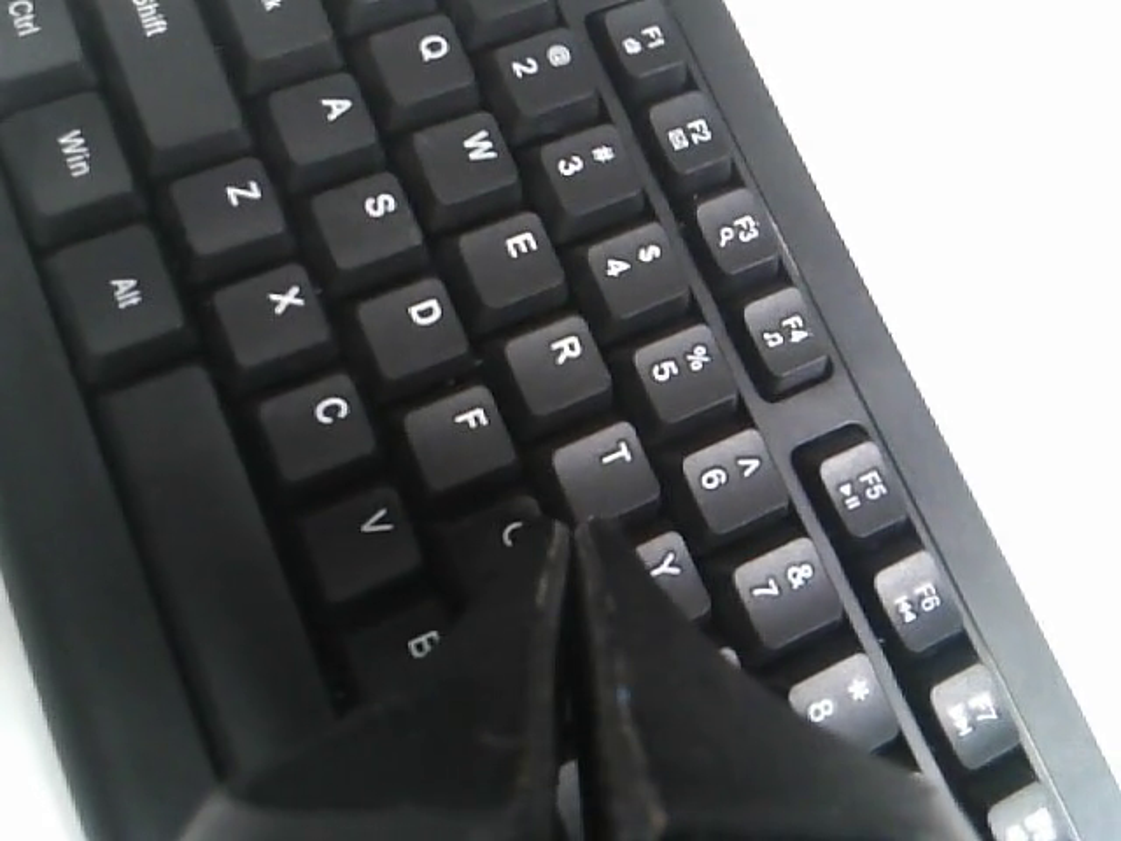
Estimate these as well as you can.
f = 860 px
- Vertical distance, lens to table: 154 millimetres
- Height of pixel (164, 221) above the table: 17 millimetres
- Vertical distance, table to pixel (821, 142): 0 millimetres
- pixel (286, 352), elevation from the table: 20 millimetres
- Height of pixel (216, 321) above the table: 19 millimetres
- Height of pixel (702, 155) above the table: 22 millimetres
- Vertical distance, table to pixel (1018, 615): 21 millimetres
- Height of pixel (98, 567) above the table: 16 millimetres
